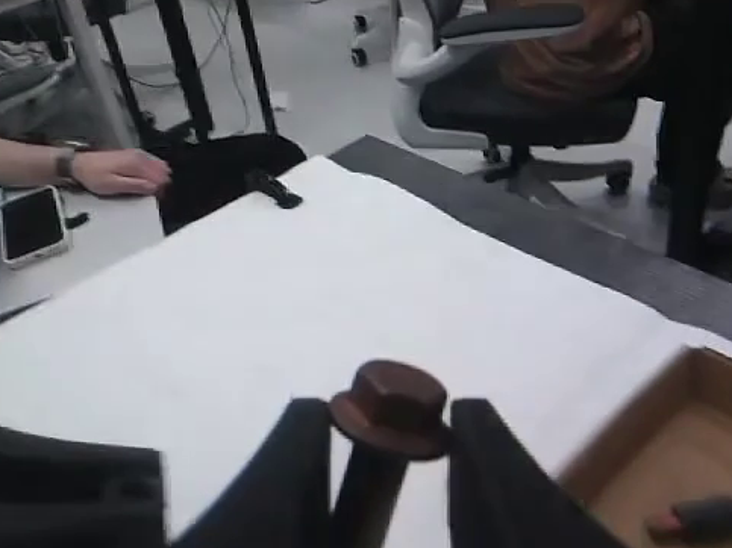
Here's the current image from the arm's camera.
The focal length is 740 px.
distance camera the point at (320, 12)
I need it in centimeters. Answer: ~328.7 centimeters.
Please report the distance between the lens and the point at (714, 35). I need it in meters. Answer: ~1.272 meters.
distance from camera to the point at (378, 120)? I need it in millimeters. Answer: ~2435 millimeters.
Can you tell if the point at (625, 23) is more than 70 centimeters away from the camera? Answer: Yes.
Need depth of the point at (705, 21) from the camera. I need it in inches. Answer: ~49.6 inches.
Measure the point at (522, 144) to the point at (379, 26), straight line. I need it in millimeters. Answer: ~1692 millimeters.
